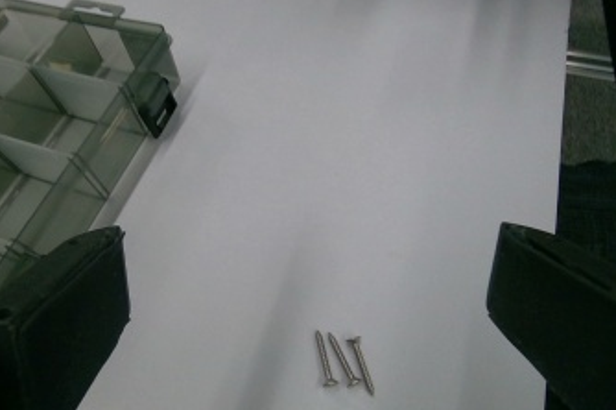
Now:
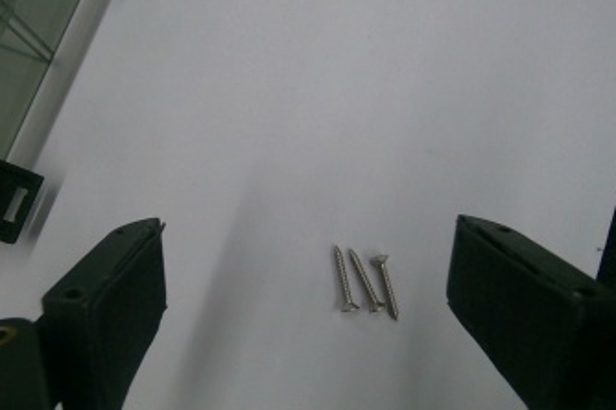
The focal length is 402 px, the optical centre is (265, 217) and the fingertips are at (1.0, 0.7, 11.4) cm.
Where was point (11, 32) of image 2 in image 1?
[85, 180]
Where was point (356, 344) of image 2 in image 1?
out of view
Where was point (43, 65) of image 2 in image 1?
[101, 202]
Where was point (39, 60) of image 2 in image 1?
[99, 198]
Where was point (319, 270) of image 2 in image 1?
[302, 351]
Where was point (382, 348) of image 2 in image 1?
out of view
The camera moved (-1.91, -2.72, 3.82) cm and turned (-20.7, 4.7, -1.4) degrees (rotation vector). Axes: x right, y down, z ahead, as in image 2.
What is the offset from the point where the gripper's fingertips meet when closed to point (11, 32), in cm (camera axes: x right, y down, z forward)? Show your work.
Match in image 1: (85, 180)
Lens distortion: small, but the parallax is too slight for a reliable depth
Estimated depth: about 13.4 cm
Right of the camera: about -8.6 cm
Down from the camera: about -6.3 cm
Offset = (right, down, depth) - fingertips = (-8.6, -6.3, 13.4) - (1.0, 0.7, 11.4) = (-9.6, -7.0, 2.0) cm
Would closing now pinch that exact spot? no
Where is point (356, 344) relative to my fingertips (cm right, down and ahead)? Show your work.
Match in image 1: out of view, so can't triangulate
Estimated depth: about 14.7 cm
Right of the camera = (x - centre x) * depth / focal length = (356 - 265) * 14.7 / 402 = 3.3 cm
Down from the camera = (y - centre y) * depth / focal length = (344 - 217) * 14.7 / 402 = 4.6 cm
Offset = (right, down, depth) - fingertips = (3.3, 4.6, 14.7) - (1.0, 0.7, 11.4) = (2.3, 3.9, 3.3) cm
Would closing now pinch that exact spot? no
